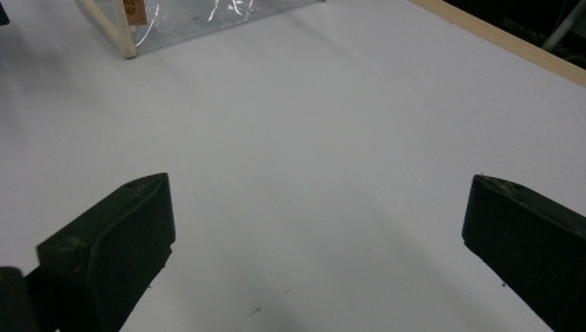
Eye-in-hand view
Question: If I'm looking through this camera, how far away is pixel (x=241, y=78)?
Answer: 27.3 cm

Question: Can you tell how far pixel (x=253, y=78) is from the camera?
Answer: 27.4 cm

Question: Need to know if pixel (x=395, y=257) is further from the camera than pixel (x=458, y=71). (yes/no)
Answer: No

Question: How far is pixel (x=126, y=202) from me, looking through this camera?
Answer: 6.8 cm

